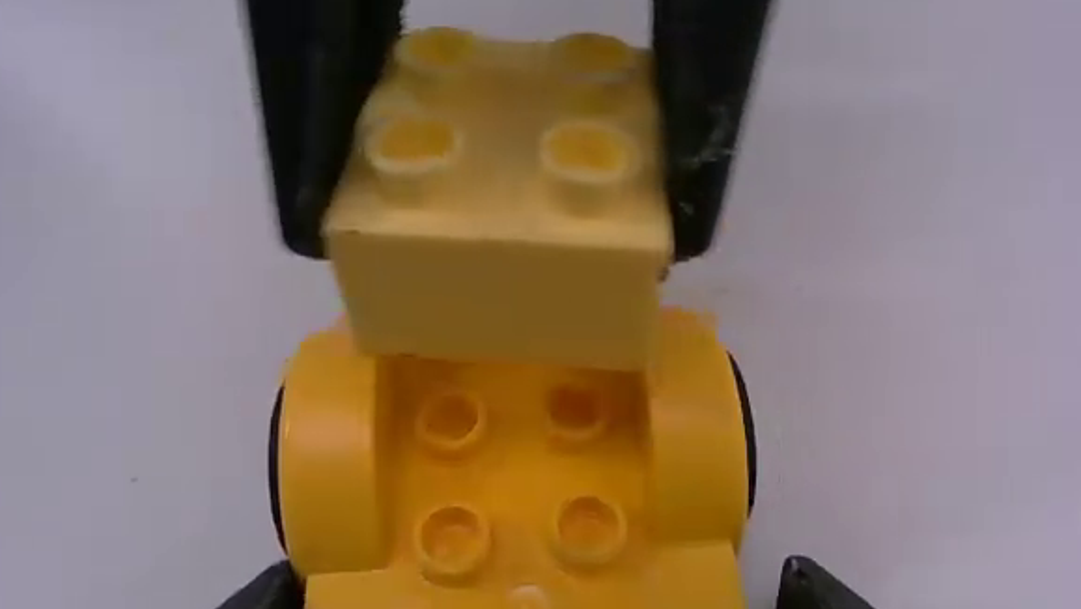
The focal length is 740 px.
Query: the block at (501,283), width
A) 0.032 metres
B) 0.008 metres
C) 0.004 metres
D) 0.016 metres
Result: A
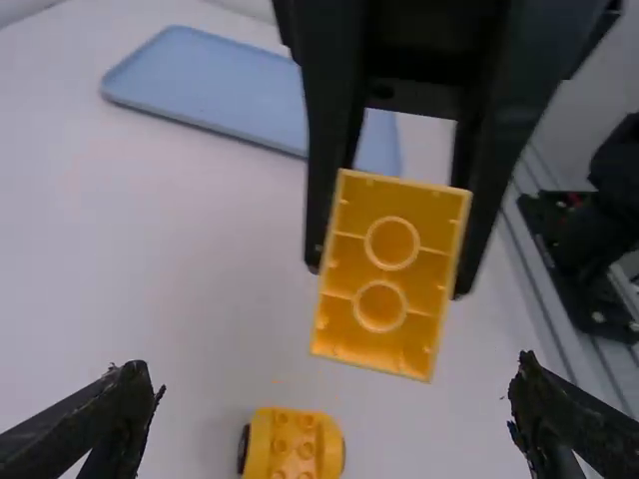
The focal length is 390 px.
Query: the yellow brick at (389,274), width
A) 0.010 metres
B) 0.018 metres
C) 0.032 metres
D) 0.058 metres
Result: C
